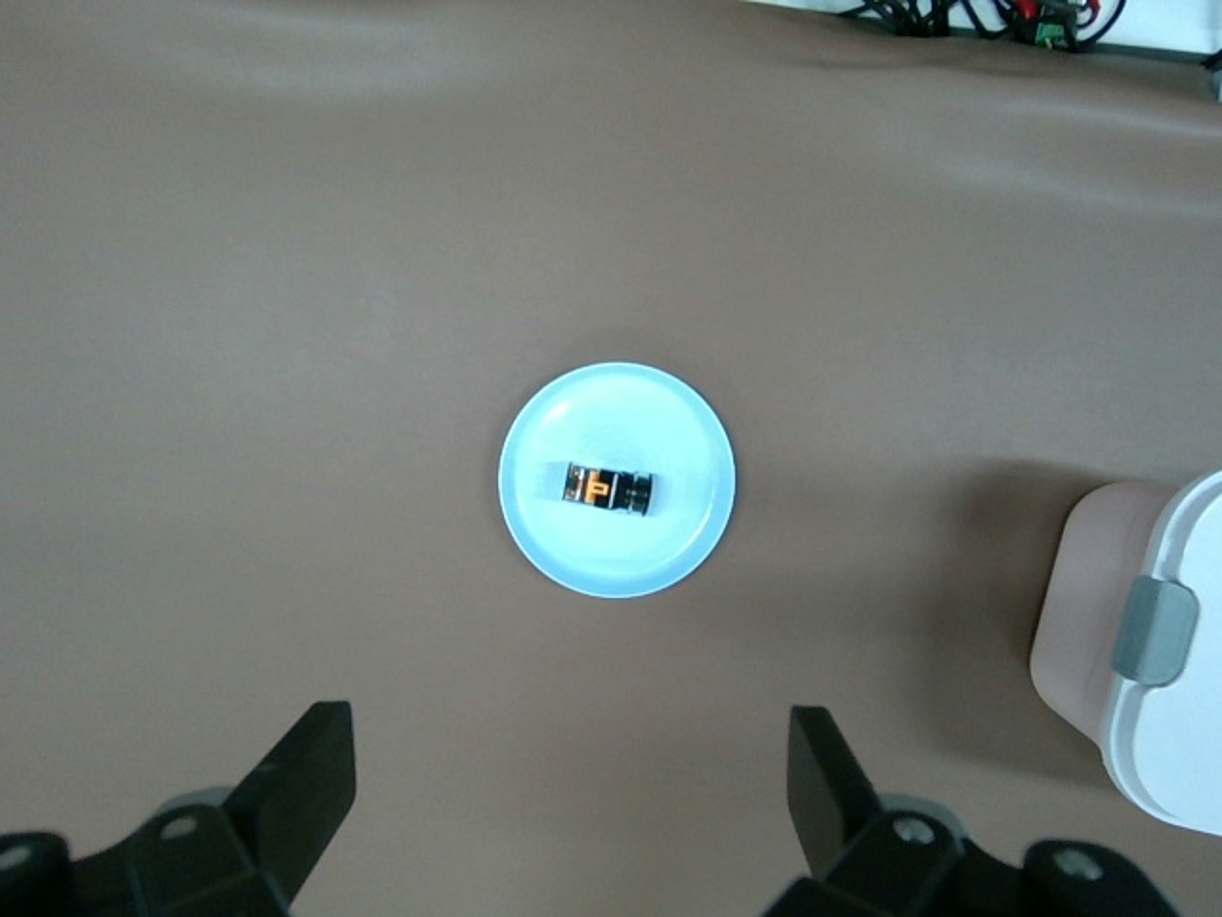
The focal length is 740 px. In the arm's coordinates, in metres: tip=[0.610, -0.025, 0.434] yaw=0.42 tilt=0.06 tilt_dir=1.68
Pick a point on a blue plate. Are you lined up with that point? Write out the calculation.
Blue plate: pixel (608, 415)
Spot straight below the gripper: (595, 527)
Error right in the picture ≈ 0.012 m
Error up in the picture ≈ 0.090 m
Picture right, in the arm's axes = (cos(yaw), sin(yaw)) = (cos(0.42), sin(0.42)) = (0.913, 0.408)
Picture up, in the arm's axes = (-sin(yaw), cos(yaw)) = (-0.408, 0.913)
Move = error right · picture right + error up · picture up = 0.012 · (0.913, 0.408) + 0.090 · (-0.408, 0.913) = (-0.026, 0.087) m
New position = tip + move = (0.610, -0.025) + (-0.026, 0.087) = (0.584, 0.062) m
Distance to move = √((-0.026)² + 0.087²) = 0.091 m
Lined up (within 0.02 m)? 0.091 ≥ 0.02, so no
